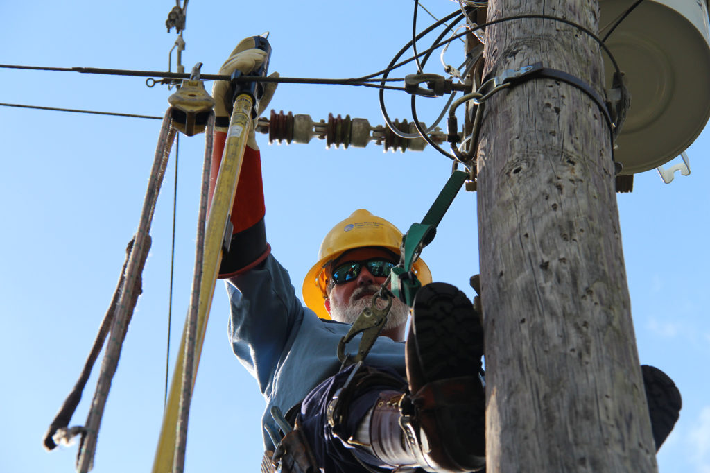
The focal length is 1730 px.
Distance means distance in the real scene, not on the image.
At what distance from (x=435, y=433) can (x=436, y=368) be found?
6.8 inches

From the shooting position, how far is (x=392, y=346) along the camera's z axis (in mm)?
7607

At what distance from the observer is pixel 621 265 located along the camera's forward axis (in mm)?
4179

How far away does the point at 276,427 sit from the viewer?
7.19 metres

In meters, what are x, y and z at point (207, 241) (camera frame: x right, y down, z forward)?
(-0.42, 0.01, 4.95)

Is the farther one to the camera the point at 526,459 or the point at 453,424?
the point at 453,424

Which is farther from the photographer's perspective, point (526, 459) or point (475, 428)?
point (475, 428)

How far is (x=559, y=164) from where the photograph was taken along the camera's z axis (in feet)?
14.3

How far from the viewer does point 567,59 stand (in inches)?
195

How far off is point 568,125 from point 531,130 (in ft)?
0.32

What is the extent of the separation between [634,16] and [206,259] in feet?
8.63

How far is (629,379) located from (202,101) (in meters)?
2.29

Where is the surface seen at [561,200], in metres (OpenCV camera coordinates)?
(0.51, -0.09, 4.22)

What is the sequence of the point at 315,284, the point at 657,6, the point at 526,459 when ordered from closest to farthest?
the point at 526,459
the point at 657,6
the point at 315,284

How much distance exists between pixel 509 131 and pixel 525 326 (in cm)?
95

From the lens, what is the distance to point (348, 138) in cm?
815

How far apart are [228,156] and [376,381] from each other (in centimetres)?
103

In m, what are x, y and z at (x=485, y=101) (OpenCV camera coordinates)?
(0.38, -0.40, 5.07)

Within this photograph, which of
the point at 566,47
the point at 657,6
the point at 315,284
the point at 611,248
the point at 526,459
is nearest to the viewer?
the point at 526,459

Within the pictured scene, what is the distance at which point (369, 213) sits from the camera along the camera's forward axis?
10549 mm

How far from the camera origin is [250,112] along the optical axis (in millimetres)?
6515

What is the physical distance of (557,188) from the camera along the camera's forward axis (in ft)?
14.0

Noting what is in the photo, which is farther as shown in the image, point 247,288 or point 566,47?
point 247,288
